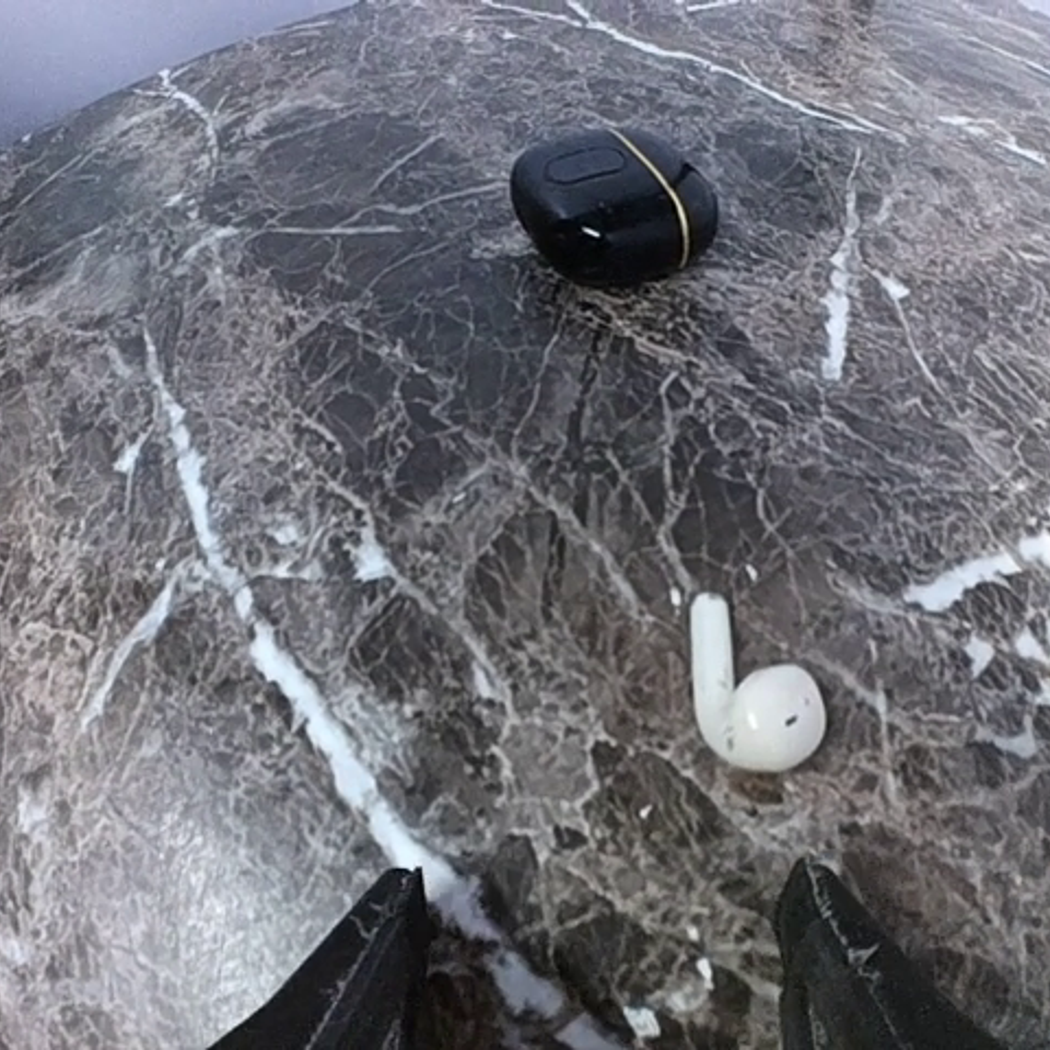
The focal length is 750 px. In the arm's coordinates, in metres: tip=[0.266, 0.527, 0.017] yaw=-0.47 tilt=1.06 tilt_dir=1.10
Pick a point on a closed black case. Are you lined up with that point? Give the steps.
Closed black case: at (613, 208)
Where the gripper would land if lowered straight down: (605, 911)
Gap right in the picture ≈ 0.003 m
Gap up in the picture ≈ 0.137 m
Picture right, in the arm's axes = (cos(yaw), sin(yaw)) = (cos(-0.47), sin(-0.47)) = (0.892, -0.453)
Picture up, in the arm's axes = (-sin(yaw), cos(yaw)) = (0.453, 0.892)
Move = gap right × picture right + gap up × picture up = 0.003 × (0.892, -0.453) + 0.137 × (0.453, 0.892) = (0.065, 0.121) m
Goal = tip + move = (0.266, 0.527) + (0.065, 0.121) = (0.331, 0.648) m
Length of the move = √(0.065² + 0.121²) = 0.137 m
Lined up (within 0.02 m)? 0.137 ≥ 0.02, so no
